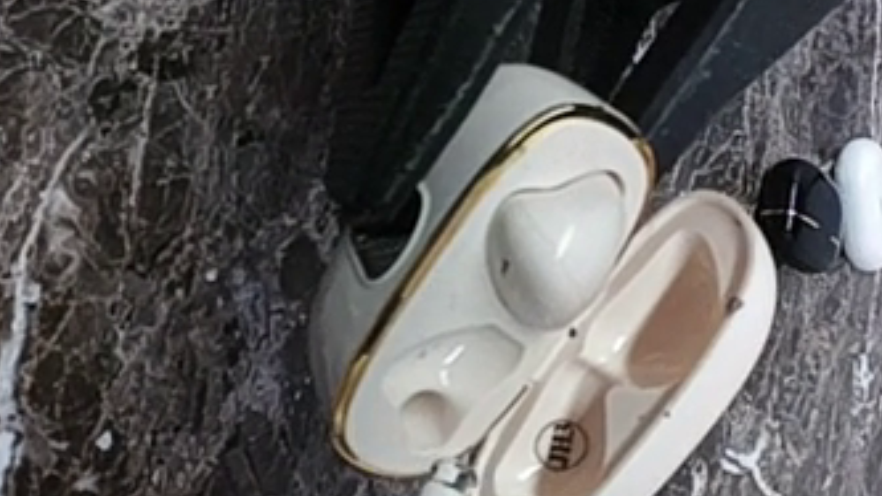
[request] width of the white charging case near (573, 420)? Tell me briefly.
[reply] The true width of the white charging case near (573, 420) is 1.6 inches.
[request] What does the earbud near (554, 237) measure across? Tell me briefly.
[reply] The span of the earbud near (554, 237) from edge to edge is 0.6 inches.
